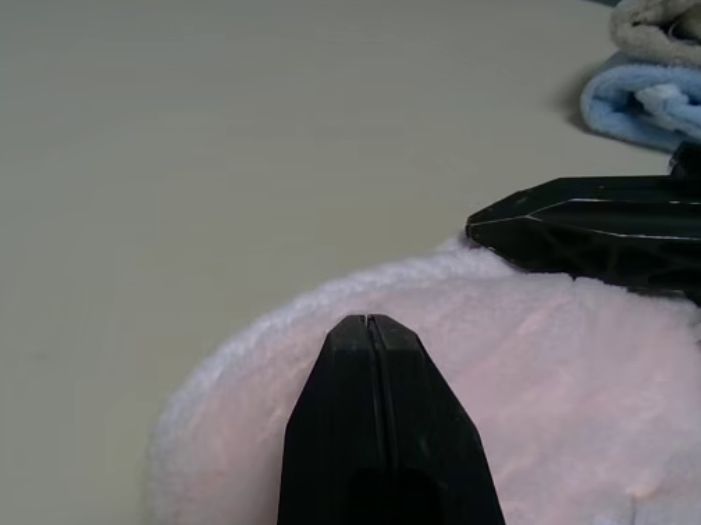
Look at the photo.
- nearer to lens (the surface at 476,510 / the surface at 301,234): the surface at 476,510
- depth at the surface at 288,121: 356 mm
- distance from camera to the surface at 49,104: 360 mm
- measured depth of the surface at 95,438: 160 mm
